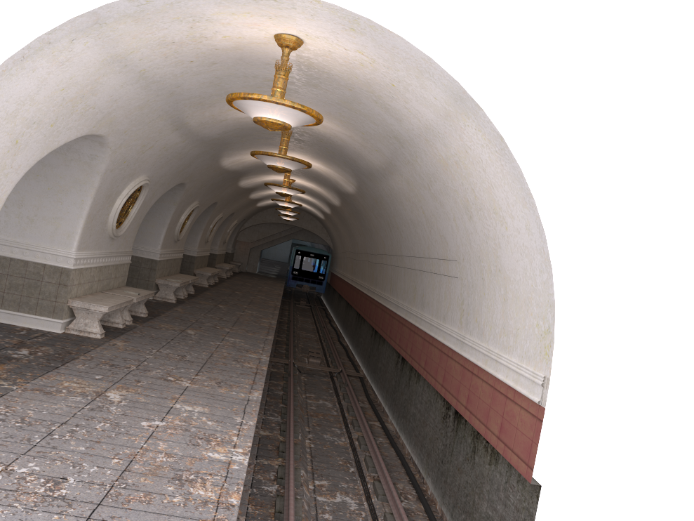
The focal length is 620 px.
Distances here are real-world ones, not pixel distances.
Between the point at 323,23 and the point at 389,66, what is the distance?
781 millimetres

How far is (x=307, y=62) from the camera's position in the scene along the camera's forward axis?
703cm

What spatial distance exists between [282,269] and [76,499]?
45932mm

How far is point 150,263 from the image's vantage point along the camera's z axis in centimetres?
1524

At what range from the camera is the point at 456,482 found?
769cm

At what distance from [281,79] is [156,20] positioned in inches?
51.0

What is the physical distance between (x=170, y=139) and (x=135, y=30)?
4.46 metres

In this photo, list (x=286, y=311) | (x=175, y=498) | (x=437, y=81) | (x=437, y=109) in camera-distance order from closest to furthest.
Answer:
(x=175, y=498)
(x=437, y=81)
(x=437, y=109)
(x=286, y=311)

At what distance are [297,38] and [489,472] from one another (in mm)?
4957

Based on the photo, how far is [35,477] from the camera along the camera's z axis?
14.3 feet

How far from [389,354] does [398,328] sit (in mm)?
1196

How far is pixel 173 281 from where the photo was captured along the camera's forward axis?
1545 cm

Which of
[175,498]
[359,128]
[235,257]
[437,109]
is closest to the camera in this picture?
[175,498]

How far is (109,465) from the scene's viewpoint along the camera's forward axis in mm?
4798

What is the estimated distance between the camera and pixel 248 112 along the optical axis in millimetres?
6253

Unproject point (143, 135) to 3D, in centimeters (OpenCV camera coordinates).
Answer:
(-296, -181, 904)

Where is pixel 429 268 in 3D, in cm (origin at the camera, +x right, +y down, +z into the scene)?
(137, 13, 1033)

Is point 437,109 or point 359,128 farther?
point 359,128

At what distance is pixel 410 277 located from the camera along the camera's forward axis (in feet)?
39.5

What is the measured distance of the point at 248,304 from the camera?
726 inches

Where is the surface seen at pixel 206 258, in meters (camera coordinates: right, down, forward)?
(-5.42, -0.09, 24.00)

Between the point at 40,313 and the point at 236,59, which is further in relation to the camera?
the point at 40,313

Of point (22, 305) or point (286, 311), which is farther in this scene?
point (286, 311)
